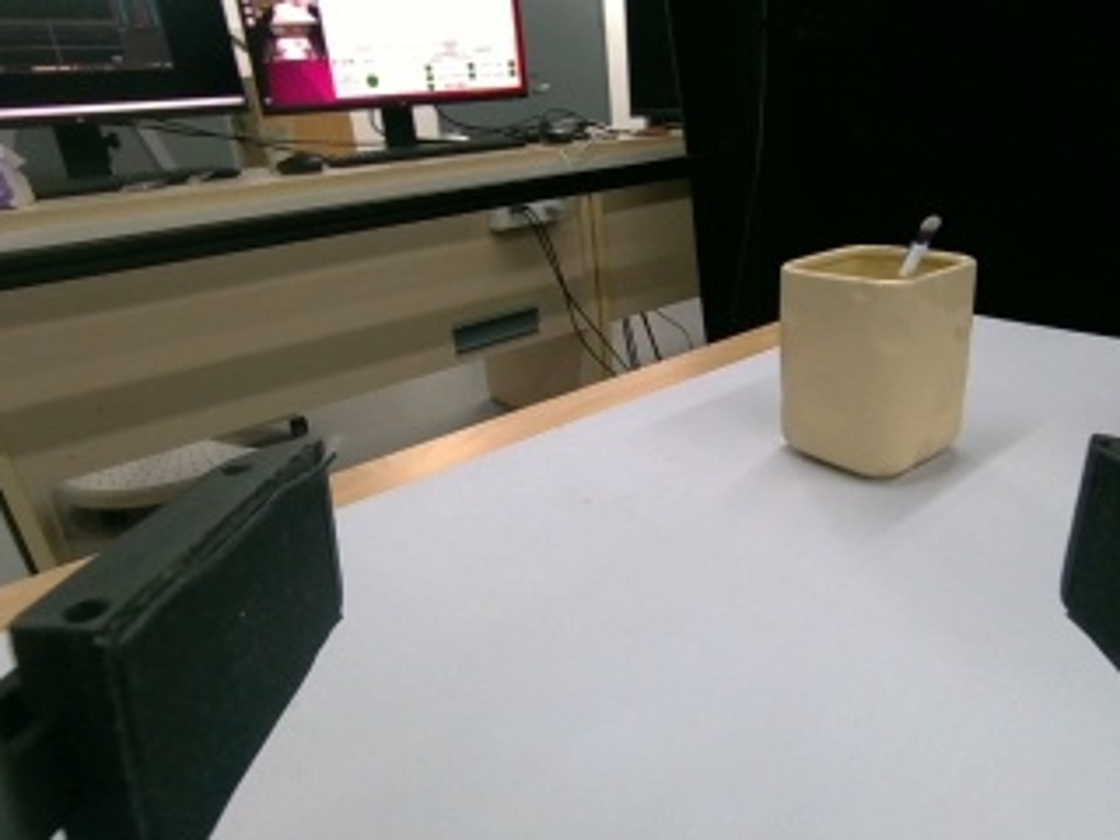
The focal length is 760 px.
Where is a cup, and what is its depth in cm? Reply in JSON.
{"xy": [876, 355], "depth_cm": 37.5}
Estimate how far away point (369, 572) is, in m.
0.366
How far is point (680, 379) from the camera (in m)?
0.639
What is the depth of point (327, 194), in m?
1.339
